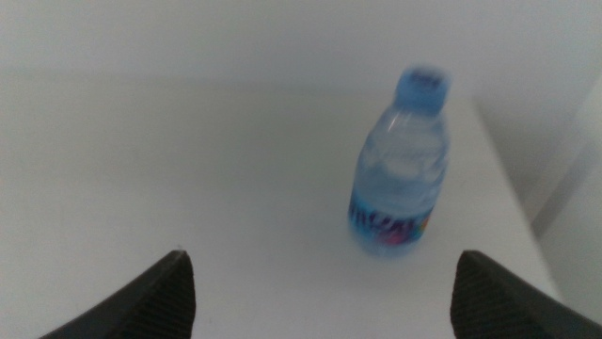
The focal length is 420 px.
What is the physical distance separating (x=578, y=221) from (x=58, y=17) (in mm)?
676

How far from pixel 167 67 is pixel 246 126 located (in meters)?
0.14

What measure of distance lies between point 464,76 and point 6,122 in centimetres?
53.0

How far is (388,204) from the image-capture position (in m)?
0.31

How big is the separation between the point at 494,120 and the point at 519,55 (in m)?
0.10

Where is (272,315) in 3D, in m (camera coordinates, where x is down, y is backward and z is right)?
(0.110, -0.318, -0.021)

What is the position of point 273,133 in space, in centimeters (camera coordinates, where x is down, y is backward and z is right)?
(-4.0, -47.8, -3.1)

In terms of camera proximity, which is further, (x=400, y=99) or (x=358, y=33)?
(x=358, y=33)

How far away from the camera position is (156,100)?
516 mm

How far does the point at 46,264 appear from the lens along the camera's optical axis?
0.34m

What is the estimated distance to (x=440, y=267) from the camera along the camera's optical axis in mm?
357

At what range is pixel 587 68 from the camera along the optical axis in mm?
509

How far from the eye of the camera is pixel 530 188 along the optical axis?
0.66 metres

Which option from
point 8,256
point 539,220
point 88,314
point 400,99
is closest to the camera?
point 88,314

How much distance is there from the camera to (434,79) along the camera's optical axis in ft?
0.84

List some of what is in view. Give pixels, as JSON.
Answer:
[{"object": "bottle", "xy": [400, 165]}]

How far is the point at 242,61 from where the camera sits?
1.745 ft

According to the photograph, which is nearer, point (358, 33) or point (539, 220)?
point (358, 33)
